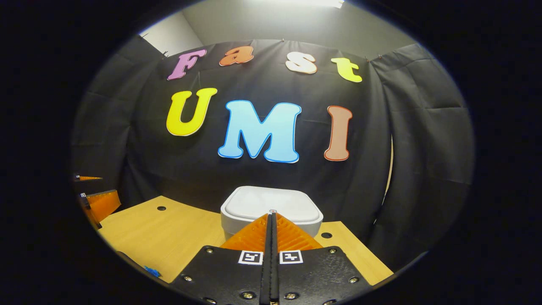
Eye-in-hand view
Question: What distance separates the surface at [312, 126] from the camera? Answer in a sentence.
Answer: The surface at [312, 126] lies at roughly 22.4 in from the camera.

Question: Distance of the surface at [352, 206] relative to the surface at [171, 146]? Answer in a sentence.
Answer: A string stretched from the surface at [171, 146] to the surface at [352, 206] would measure 41.4 in.

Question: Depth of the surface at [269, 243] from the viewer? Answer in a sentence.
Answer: The distance between the lens and the surface at [269, 243] is 3.3 in.

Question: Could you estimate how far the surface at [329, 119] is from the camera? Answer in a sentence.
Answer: The surface at [329, 119] has a depth from the camera of 22.4 in.

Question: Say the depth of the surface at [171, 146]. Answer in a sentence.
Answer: The scene depth at the surface at [171, 146] is 22.4 in.

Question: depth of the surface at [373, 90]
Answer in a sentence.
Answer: The surface at [373, 90] sits 21.6 in from the camera.

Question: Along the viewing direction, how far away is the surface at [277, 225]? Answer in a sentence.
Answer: The depth of the surface at [277, 225] is 4.7 in.

